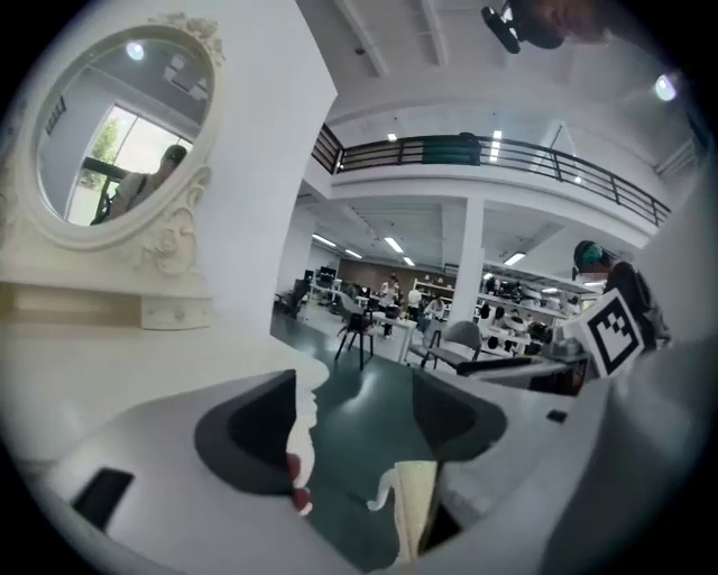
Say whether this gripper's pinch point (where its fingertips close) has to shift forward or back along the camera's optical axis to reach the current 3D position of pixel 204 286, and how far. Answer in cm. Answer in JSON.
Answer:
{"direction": "forward", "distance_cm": 29.7}

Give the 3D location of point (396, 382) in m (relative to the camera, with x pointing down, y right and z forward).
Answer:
(0.987, 0.395, 1.601)

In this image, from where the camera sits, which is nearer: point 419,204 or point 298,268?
point 419,204

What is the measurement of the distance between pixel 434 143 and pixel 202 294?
132.52 inches

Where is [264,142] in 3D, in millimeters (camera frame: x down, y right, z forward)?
(-511, -331, 442)

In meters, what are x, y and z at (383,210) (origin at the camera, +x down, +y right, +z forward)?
(-1.540, 0.496, 3.211)

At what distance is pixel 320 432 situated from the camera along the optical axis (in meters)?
0.829

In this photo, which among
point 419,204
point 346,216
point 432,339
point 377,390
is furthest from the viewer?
point 346,216

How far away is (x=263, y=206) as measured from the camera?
1.754 ft

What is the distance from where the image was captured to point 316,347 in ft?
6.711

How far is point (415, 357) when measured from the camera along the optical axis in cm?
251.7

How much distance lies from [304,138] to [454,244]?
3961mm

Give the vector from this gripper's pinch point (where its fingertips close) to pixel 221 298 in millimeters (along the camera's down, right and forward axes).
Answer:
(-18, -453, 355)

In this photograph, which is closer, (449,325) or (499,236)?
(449,325)

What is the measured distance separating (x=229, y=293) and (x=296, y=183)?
0.522 meters

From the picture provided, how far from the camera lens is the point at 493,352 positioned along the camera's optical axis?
201.3cm

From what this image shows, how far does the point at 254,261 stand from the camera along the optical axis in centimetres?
55.9

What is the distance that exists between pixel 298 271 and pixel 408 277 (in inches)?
124.63

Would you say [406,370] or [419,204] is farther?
[419,204]

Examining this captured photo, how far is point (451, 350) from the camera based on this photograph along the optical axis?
1712 mm

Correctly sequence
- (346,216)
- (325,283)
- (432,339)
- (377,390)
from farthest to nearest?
(325,283)
(346,216)
(432,339)
(377,390)

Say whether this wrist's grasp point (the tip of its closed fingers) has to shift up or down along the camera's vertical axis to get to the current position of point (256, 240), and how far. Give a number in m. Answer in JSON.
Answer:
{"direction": "up", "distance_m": 0.221}

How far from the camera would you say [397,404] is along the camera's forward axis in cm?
123.7

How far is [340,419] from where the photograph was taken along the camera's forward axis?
983 millimetres

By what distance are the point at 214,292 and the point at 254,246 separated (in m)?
0.208

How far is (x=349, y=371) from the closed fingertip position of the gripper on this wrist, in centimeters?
176.4

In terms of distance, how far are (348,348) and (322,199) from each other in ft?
8.294
